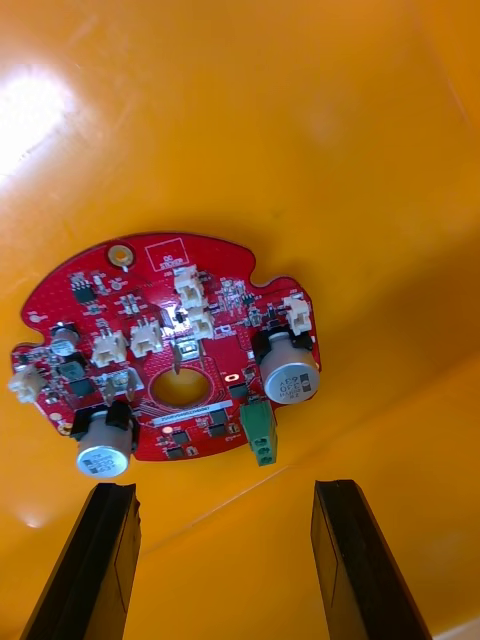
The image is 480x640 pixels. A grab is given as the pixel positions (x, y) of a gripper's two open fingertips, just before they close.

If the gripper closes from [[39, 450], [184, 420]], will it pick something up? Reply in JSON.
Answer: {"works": true}

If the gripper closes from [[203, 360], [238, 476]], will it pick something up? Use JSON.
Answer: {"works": false, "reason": "misses"}

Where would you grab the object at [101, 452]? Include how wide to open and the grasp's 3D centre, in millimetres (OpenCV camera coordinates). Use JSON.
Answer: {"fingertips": [[37, 423], [173, 438]], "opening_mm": 43, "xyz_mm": [-40, 39, 128]}

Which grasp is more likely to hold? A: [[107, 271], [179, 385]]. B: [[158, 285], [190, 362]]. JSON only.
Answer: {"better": "A", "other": "blocked"}

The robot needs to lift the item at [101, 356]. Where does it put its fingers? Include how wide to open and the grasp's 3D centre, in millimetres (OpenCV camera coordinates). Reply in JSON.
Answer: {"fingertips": [[108, 299], [149, 374]], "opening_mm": 29, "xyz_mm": [-28, 8, 111]}

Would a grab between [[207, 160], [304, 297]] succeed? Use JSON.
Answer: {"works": false, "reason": "misses"}

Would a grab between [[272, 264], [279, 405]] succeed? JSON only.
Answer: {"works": true}

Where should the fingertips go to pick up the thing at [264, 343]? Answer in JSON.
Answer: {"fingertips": [[200, 383], [379, 315]]}

